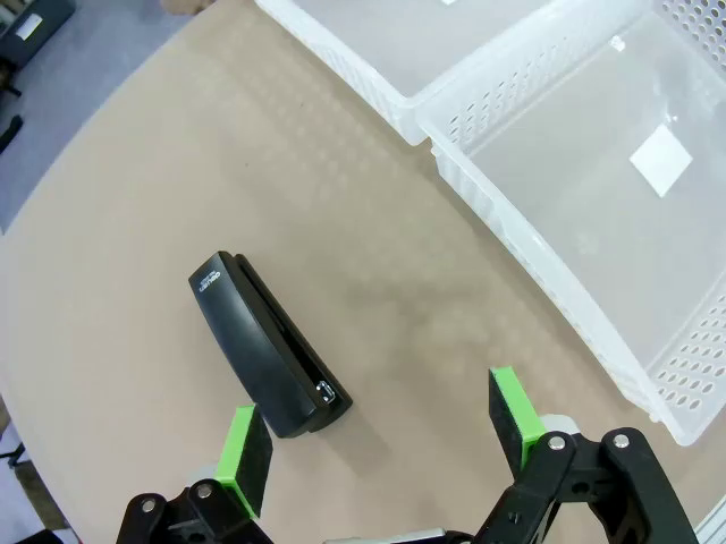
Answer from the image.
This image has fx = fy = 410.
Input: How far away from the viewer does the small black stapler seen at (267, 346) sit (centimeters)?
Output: The depth is 20.2 centimeters.
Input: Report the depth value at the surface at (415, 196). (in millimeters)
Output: Close to 253 millimeters.
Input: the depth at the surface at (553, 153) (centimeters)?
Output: Somewhere near 25.0 centimeters.
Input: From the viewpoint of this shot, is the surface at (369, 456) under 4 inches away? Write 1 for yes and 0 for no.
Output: 0
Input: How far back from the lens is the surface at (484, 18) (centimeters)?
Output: 28.0 centimeters from the camera.
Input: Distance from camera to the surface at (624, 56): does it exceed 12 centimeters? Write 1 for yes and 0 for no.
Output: 1
